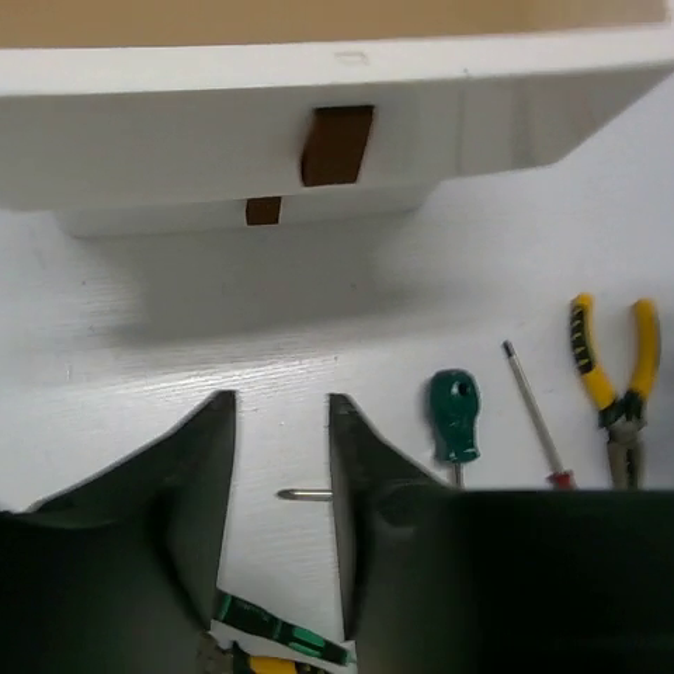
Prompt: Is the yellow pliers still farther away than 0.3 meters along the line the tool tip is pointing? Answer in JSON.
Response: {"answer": false}

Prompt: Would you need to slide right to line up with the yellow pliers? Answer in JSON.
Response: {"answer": true}

